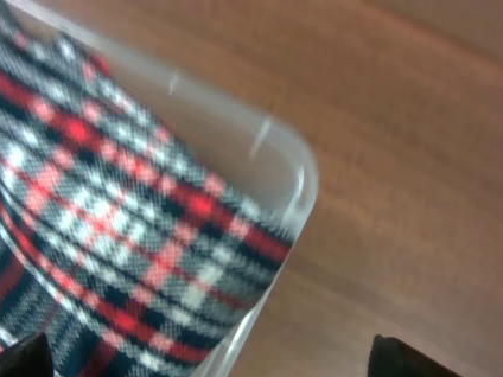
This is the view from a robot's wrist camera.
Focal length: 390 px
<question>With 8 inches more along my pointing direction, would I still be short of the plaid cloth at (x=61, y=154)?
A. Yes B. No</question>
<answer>B. No</answer>
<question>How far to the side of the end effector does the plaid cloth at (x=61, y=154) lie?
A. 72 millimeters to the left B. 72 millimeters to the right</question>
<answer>A. 72 millimeters to the left</answer>
